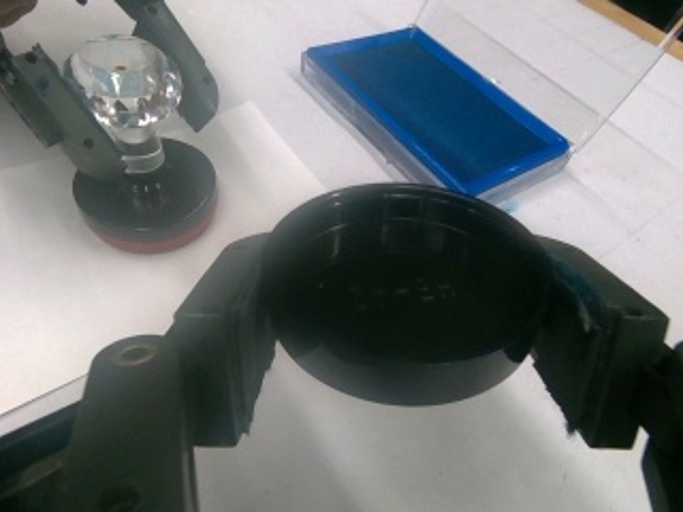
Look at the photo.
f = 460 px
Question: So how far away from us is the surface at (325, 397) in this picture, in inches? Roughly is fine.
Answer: 6 in

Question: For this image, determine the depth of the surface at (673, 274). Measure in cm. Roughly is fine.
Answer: 21 cm

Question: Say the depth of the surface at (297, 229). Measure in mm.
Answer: 110 mm

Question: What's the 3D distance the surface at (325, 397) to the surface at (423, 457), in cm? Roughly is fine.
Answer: 4 cm

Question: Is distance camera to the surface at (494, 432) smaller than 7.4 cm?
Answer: no

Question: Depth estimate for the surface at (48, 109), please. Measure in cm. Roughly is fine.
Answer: 14 cm

